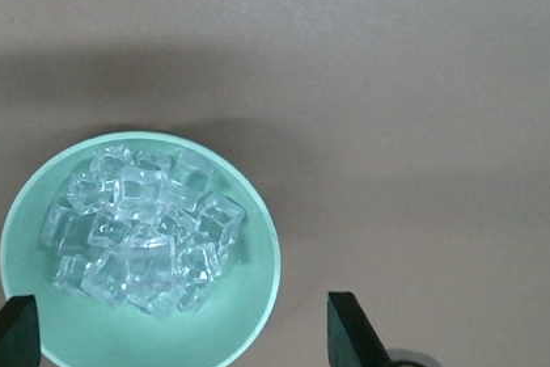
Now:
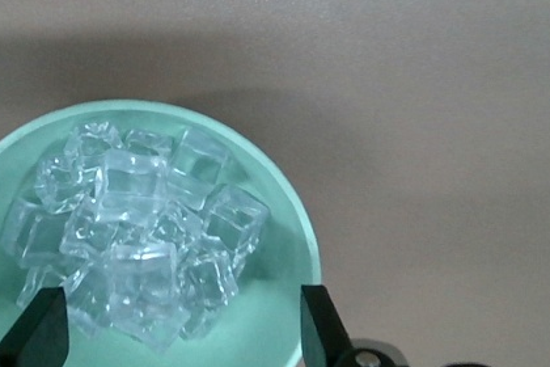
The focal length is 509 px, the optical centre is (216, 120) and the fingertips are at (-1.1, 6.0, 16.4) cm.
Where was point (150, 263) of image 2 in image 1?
[155, 250]
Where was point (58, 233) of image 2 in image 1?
[85, 230]
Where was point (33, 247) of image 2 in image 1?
[67, 240]
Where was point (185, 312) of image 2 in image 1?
[181, 289]
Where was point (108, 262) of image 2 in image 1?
[123, 250]
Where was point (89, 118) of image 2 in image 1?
[109, 143]
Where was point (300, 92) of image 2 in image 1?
[271, 120]
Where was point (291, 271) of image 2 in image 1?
[261, 258]
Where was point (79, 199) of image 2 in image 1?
[101, 204]
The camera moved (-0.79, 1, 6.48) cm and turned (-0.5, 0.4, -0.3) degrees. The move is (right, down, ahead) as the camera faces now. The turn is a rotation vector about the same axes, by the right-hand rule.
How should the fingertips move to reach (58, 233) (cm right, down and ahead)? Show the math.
In image 1: (85, 230)
Lens distortion: small
With the camera's turn undone = (85, 230) rotated by (0.5, -0.4, 0.3) degrees = (81, 225)
Parallax in x = 81 - 58 = 23 px
Pixels from centre = 81 - 216 = -135 px
Depth = (focal length * move right - pixels from centre * move ahead) / parallax = (509 * (-0.79) - (-135) * 6.48) / 23 = (-402.11 - (-874.8)) / 23 = 472.69 / 23 = 20.6 cm
Right of the camera = (x - centre x) * depth / focal length = (58 - 216) * 20.6 / 509 = -6.4 cm
Down from the camera = (y - centre y) * depth / focal length = (233 - 120) * 20.6 / 509 = 4.6 cm
Offset = (right, down, depth) - fingertips = (-6.4, 4.6, 20.6) - (-1.1, 6.0, 16.4) = (-5.3, -1.4, 4.2) cm
Between the fingers? no
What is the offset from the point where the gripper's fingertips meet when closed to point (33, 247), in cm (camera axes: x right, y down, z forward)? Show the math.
In image 1: (67, 240)
Lens distortion: small
With the camera's turn undone = (67, 240) rotated by (0.5, -0.4, 0.3) degrees = (63, 235)
Parallax in x = 63 - 33 = 30 px
Pixels from centre = 63 - 216 = -153 px
Depth = (focal length * move right - pixels from centre * move ahead) / parallax = (509 * (-0.79) - (-153) * 6.48) / 30 = (-402.11 - (-991.44)) / 30 = 589.33 / 30 = 19.6 cm
Right of the camera = (x - centre x) * depth / focal length = (33 - 216) * 19.6 / 509 = -7.0 cm
Down from the camera = (y - centre y) * depth / focal length = (247 - 120) * 19.6 / 509 = 4.9 cm
Offset = (right, down, depth) - fingertips = (-7.0, 4.9, 19.6) - (-1.1, 6.0, 16.4) = (-5.9, -1.1, 3.2) cm
Between the fingers? no
